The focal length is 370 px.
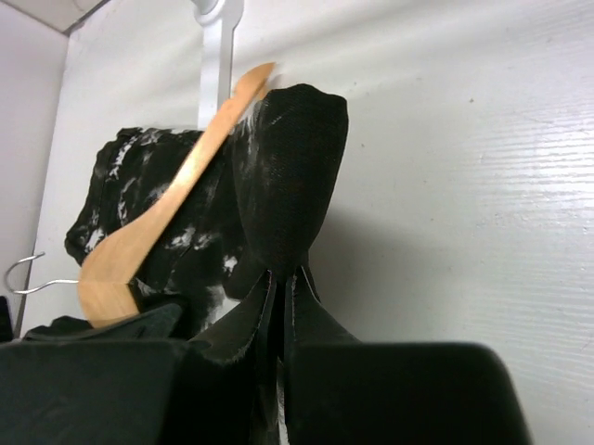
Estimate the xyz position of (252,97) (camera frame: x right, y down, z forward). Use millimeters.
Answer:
(-46, -127, 363)

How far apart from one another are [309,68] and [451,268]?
0.752 feet

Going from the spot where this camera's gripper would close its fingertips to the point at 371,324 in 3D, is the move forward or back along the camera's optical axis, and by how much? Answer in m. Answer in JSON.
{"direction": "forward", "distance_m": 0.130}

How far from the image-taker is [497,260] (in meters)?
0.23

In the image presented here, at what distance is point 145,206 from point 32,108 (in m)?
0.58

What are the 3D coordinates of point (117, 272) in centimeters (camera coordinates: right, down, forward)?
(-16.4, 4.3, 33.0)

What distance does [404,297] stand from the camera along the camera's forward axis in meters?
0.27

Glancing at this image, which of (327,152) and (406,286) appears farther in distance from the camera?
(406,286)

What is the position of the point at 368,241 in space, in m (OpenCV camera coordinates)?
(0.055, 0.013, 0.290)

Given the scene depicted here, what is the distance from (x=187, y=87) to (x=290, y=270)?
1.381ft

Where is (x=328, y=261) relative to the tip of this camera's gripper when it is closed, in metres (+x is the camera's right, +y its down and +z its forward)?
(0.030, 0.012, 0.160)

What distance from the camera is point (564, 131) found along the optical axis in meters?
0.22

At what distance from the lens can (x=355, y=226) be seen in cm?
29.9

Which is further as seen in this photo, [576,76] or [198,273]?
[198,273]

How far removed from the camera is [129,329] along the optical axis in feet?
1.02

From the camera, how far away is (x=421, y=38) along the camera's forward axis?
28.6 cm

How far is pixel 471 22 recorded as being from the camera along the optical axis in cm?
26.5

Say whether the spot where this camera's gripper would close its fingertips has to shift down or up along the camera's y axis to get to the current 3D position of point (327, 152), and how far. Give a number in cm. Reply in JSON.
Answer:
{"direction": "up", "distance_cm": 4.4}

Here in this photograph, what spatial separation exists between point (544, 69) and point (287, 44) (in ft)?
0.78

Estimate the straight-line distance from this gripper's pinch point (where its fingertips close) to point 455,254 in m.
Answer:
0.15

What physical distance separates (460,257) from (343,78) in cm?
18.6

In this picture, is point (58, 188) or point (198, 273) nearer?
point (198, 273)

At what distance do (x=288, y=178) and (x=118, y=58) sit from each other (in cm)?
63.5

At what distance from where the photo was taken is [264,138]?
0.415 feet

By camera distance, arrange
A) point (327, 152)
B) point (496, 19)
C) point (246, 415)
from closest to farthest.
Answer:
1. point (246, 415)
2. point (327, 152)
3. point (496, 19)

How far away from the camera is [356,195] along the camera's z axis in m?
0.30

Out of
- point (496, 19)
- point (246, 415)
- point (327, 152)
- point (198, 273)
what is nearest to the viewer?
point (246, 415)
